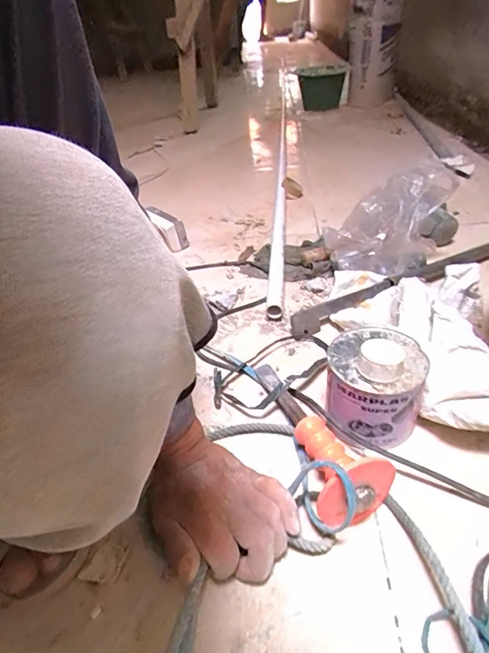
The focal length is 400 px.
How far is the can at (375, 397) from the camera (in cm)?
41.8
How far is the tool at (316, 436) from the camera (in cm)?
43.0
